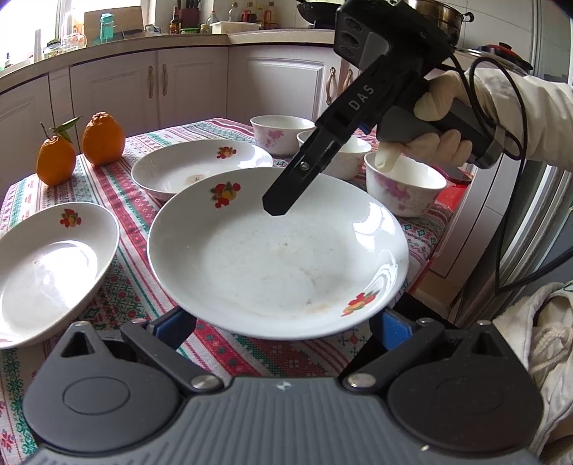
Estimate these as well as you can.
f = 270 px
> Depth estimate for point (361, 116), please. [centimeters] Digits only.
12.7
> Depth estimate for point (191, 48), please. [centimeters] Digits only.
90.3
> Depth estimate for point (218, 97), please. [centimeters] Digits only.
116.2
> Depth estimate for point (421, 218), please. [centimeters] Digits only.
31.0
